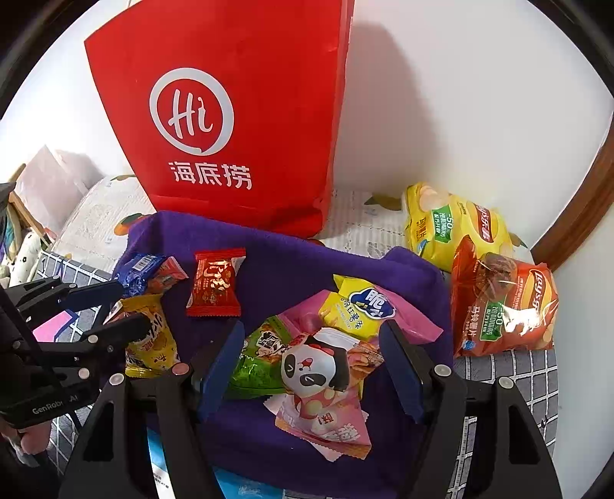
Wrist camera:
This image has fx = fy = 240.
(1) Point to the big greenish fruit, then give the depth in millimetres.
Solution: I can't answer that: there isn't a big greenish fruit in the photo.
(2) How far does the camera sit from the surface at x=291, y=459? Reply in plain English.
Solution: Maybe 143 mm.
(3) If I'm looking through this camera, how far away is the surface at x=326, y=201? Reply in plain English.
Solution: Around 235 mm.
